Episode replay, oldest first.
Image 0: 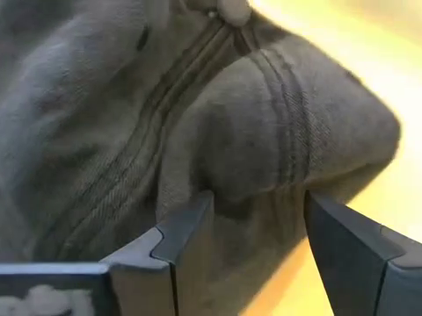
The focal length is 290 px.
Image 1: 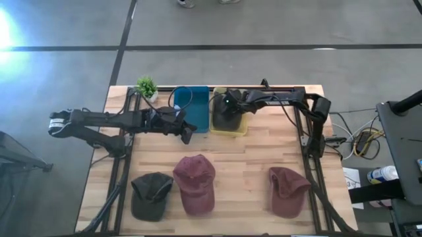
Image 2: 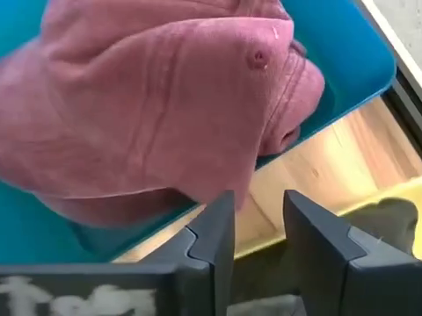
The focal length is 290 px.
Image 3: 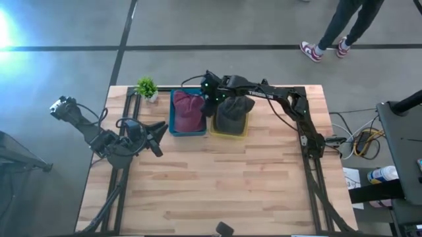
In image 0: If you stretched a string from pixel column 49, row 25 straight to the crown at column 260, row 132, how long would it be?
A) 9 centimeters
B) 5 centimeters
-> A) 9 centimeters
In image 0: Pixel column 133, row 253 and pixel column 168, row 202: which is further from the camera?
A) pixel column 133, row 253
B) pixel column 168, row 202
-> B) pixel column 168, row 202
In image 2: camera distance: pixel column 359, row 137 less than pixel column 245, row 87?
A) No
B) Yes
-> A) No
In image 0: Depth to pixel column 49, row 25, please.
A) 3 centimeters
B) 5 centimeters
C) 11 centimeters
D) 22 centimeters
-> C) 11 centimeters
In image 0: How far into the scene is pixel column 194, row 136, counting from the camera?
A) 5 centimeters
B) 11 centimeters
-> B) 11 centimeters
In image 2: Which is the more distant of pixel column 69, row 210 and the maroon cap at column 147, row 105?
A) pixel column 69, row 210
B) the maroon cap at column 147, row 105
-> A) pixel column 69, row 210
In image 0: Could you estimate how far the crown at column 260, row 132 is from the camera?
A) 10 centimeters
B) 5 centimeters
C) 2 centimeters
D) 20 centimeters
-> A) 10 centimeters
